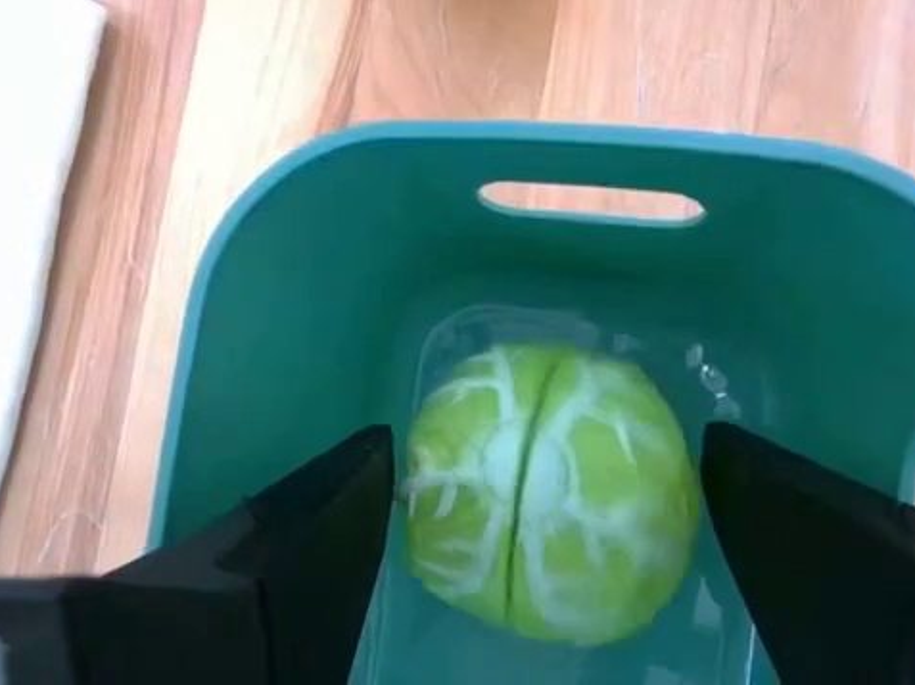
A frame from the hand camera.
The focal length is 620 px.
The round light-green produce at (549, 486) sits 2 cm from the gripper's fingertips.
